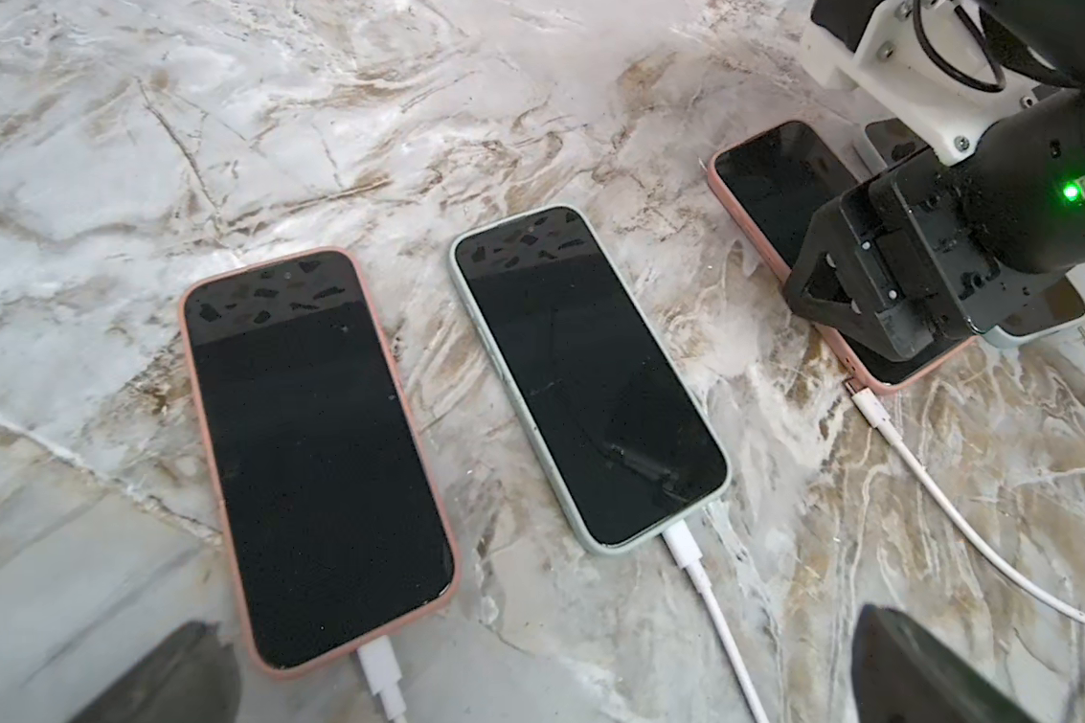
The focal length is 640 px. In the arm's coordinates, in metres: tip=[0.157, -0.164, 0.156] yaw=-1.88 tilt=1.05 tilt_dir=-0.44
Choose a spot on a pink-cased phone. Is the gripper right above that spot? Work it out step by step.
Pink-cased phone: pixel (449, 592)
Going straight down, the gripper lands at: (449, 688)
Error right in the image ≈ -0.003 m
Error up in the image ≈ 0.026 m
Image right, in the arm's axes = (cos(yaw), sin(yaw)) = (cos(-1.88), sin(-1.88)) = (-0.304, -0.953)
Image up, in the arm's axes = (-sin(yaw), cos(yaw)) = (0.953, -0.304)
Move = error right * image right + error up * image up = -0.003 * (-0.304, -0.953) + 0.026 * (0.953, -0.304) = (0.026, -0.005) m
Goal = tip + move = (0.157, -0.164) + (0.026, -0.005) = (0.183, -0.169) m
Length of the move = sqrt(0.026^2 + (-0.005)^2) = 0.026 m
Lined up (within 0.02 m)? 0.026 >= 0.02, so no
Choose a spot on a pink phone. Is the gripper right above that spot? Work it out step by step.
Pink phone: pixel (775, 177)
Going straight down, the gripper lands at: (449, 688)
Error right in the image ≈ 0.159 m
Error up in the image ≈ 0.226 m
Image right, in the arm's axes = (cos(yaw), sin(yaw)) = (cos(-1.88), sin(-1.88)) = (-0.304, -0.953)
Image up, in the arm's axes = (-sin(yaw), cos(yaw)) = (0.953, -0.304)
Move = error right * image right + error up * image up = 0.159 * (-0.304, -0.953) + 0.226 * (0.953, -0.304) = (0.167, -0.220) m
Goal = tip + move = (0.157, -0.164) + (0.167, -0.220) = (0.324, -0.384) m
Length of the move = sqrt(0.167^2 + (-0.220)^2) = 0.276 m
Lined up (within 0.02 m)? 0.276 >= 0.02, so no
